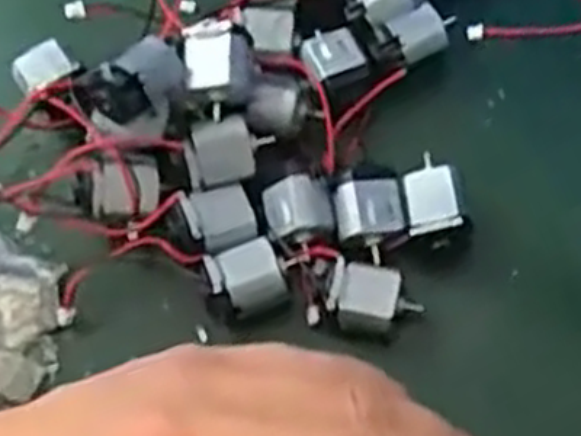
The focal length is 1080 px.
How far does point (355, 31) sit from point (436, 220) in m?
0.068

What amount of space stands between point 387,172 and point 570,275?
0.207ft

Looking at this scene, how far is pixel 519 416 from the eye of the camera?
312 mm

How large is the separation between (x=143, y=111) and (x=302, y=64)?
0.165 feet

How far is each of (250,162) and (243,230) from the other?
2.0 centimetres

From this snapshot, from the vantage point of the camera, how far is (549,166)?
32.4 cm

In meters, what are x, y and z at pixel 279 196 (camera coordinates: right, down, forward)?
(-0.003, -0.006, 0.314)

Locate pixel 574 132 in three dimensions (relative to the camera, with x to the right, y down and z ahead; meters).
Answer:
(0.088, -0.026, 0.327)

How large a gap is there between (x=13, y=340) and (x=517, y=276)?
146mm

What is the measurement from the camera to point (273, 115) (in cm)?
32.2

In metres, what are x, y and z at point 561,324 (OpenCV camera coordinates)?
(0.080, 0.032, 0.312)

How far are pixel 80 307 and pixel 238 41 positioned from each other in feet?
0.295

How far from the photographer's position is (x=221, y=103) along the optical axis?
31.4 centimetres

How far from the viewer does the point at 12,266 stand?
0.328 metres

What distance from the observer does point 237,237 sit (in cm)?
31.3

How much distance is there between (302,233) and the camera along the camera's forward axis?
12.22 inches

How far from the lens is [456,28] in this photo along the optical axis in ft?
1.085

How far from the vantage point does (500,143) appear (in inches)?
12.88
